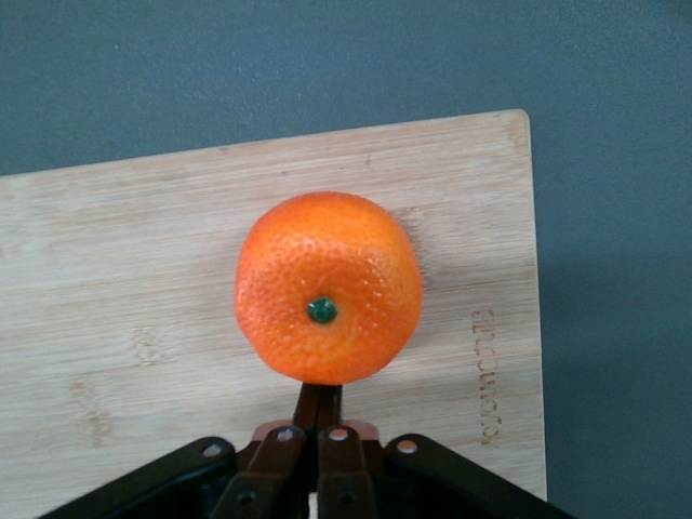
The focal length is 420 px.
Question: How much do the fingers need to go left or right to get in line with the board at (128, 364)? In cm, please. Number only. Count right as positive.
Answer: -9.2

Question: What's the vertical misalignment between the gripper heading and the orange at (330, 285), seen in the wrist cam? In cm, please. Number only. Positive means down.
Answer: -5.9

Question: what's the side-to-side gap from the fingers to the orange at (330, 285)
In cm, please. Number only. Use signs: + is right.
Answer: +0.5

Question: What is the vertical displacement of the board at (128, 364) from the gripper axis in the gripper's frame? In cm, please. Number only. Positive means down.
Answer: -1.3

Question: What's the approach distance from the fingertips to the board at (128, 364)? In cm, please. Number only.
Answer: 3.0

